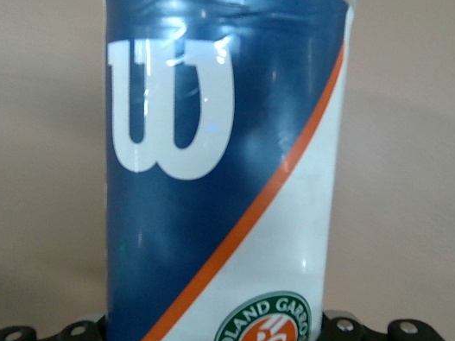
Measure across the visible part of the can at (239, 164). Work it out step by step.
True span ≈ 6.3 cm
Edge pixels: (107, 164), (334, 164)
Span in pixels = 334 − 107 = 227 px
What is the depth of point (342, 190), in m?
0.201
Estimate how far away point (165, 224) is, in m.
0.084
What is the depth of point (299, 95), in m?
0.084
